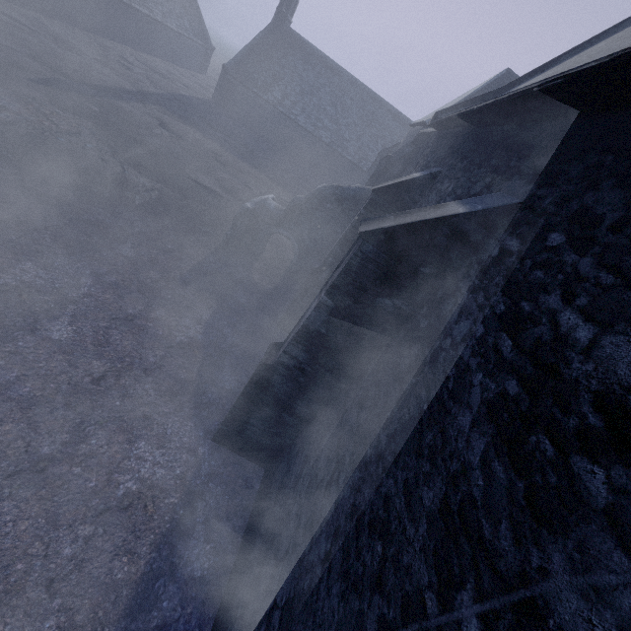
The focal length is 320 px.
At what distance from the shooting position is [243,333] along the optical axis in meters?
8.67

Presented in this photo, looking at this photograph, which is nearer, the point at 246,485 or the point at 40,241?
the point at 246,485

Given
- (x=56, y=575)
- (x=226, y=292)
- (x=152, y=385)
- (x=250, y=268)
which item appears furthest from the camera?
(x=250, y=268)

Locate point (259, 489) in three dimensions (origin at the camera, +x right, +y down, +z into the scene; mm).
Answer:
(-1010, 3156, 5723)

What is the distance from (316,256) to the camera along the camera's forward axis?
11977 mm

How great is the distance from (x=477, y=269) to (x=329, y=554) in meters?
3.02

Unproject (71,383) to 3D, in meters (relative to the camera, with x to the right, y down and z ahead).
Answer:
(-4.19, 1.16, 5.41)

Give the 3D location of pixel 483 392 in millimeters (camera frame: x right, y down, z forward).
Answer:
(1181, 544, 2217)

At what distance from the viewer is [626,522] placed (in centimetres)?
120

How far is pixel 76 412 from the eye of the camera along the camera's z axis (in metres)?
5.13

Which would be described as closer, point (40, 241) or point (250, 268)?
point (40, 241)

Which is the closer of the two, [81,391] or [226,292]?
[81,391]

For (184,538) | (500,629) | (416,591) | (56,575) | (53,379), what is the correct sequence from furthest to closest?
1. (53,379)
2. (184,538)
3. (56,575)
4. (416,591)
5. (500,629)

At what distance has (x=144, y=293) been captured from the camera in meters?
7.81

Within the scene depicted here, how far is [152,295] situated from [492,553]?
8.22 meters

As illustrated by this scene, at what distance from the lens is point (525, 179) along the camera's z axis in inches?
133

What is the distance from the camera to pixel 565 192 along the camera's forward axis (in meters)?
2.65

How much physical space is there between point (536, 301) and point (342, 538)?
248 centimetres

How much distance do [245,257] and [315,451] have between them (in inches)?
349

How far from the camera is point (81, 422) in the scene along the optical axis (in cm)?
506

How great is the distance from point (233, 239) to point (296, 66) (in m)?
30.1

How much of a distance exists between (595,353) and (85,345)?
24.0 feet

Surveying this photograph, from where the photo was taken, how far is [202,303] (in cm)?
869
